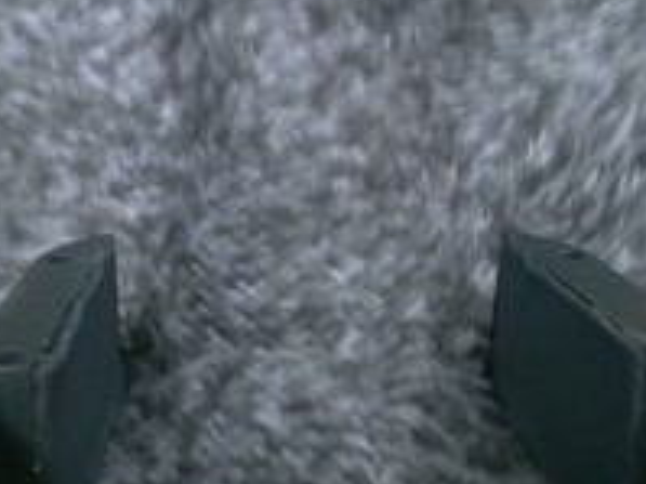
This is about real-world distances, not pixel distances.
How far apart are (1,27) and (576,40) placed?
0.341 ft

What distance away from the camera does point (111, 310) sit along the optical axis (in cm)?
8.8

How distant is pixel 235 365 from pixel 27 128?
5.4 centimetres

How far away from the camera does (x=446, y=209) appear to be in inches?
4.26

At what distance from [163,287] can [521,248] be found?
48 millimetres

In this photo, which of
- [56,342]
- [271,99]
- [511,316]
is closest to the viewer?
[56,342]

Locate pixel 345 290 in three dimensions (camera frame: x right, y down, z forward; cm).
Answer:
(0.3, 0.7, 9.9)

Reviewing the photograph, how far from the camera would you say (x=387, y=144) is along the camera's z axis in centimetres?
11.2

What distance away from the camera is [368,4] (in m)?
0.13

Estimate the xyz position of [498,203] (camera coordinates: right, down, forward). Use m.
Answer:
(0.026, -0.006, 0.111)

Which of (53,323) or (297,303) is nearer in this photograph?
(53,323)

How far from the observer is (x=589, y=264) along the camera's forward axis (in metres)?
0.09

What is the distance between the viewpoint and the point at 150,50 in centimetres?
12.1

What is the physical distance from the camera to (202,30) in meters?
0.12

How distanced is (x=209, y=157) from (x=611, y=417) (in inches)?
2.58

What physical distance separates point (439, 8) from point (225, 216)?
5.9 cm

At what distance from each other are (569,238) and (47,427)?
7.9 centimetres

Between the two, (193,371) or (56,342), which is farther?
(193,371)

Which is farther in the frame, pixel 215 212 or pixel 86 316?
pixel 215 212

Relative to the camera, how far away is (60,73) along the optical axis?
0.388ft

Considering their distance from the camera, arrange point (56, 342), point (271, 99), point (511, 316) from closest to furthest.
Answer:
point (56, 342) < point (511, 316) < point (271, 99)

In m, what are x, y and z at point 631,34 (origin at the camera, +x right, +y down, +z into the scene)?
(0.055, -0.037, 0.132)

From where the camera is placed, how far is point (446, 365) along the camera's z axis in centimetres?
9.7
